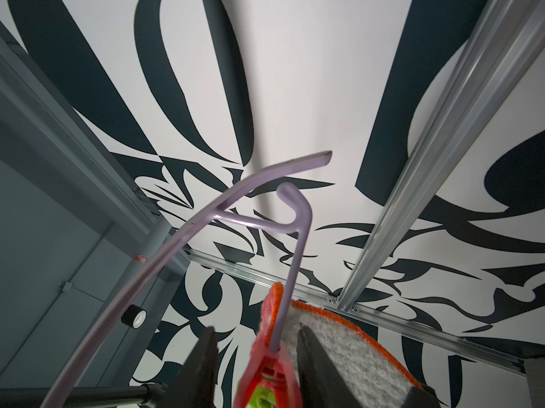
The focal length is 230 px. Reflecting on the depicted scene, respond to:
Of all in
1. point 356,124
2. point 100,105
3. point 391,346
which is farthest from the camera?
point 391,346

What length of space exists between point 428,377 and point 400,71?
715mm

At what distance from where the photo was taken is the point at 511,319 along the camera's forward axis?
45.5 centimetres

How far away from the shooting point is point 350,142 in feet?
0.857

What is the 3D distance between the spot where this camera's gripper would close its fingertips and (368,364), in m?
0.151

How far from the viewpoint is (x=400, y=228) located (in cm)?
30.6

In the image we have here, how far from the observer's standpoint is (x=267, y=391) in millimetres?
85

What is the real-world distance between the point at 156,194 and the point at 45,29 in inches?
12.61

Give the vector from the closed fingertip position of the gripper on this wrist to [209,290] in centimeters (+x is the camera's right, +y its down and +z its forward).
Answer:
(-20.6, 21.6, 65.2)

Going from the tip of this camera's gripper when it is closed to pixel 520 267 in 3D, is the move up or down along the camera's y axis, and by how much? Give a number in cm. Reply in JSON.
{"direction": "down", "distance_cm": 3.3}

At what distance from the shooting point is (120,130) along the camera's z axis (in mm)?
379

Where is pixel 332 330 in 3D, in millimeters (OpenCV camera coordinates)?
(53, 106, 207)

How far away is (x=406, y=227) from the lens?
304mm

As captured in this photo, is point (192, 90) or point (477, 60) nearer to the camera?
point (477, 60)

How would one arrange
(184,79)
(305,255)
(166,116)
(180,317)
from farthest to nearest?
(180,317) → (305,255) → (166,116) → (184,79)

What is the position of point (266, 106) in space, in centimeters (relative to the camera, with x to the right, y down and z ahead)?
(-0.7, -10.2, 26.0)

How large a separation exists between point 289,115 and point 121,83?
231 millimetres

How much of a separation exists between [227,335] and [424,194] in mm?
635

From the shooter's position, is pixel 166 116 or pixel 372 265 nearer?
pixel 166 116

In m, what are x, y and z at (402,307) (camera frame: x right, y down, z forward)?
(0.324, 0.242, 0.590)

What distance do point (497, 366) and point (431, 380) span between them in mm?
161

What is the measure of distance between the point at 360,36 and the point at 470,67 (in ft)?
0.252

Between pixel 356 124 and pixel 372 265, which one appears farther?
pixel 372 265

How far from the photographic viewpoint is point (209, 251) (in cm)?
75.6

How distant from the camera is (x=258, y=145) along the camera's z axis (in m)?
0.311

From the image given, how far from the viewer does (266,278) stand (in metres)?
0.724

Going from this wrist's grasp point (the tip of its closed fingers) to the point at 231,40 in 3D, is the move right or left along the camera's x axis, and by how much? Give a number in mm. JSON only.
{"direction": "left", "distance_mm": 35}
